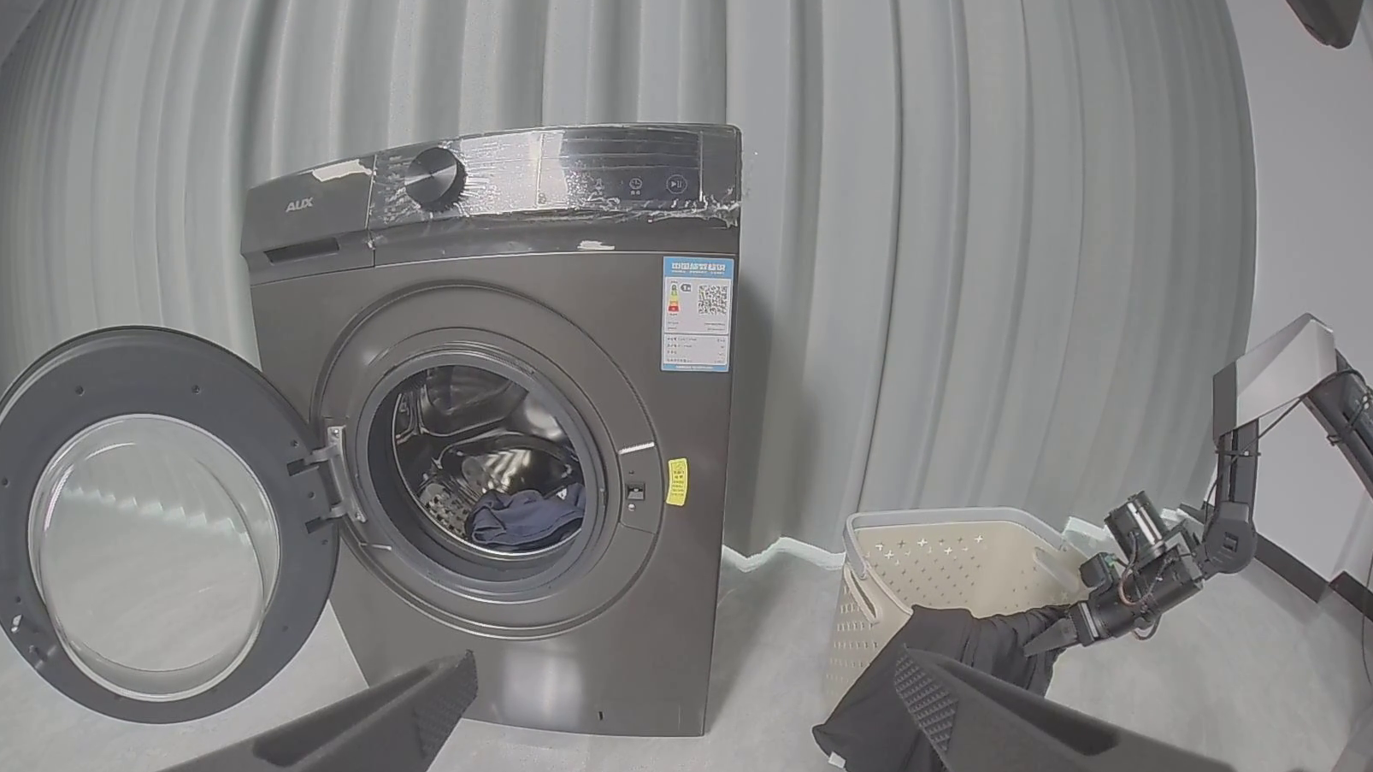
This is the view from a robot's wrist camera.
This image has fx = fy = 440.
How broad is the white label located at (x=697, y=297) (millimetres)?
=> 69 millimetres.
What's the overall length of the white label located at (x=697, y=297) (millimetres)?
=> 109 millimetres.
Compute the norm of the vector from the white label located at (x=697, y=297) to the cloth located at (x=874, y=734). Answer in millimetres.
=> 563 millimetres.
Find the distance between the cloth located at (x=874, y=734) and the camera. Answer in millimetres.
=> 467 millimetres.
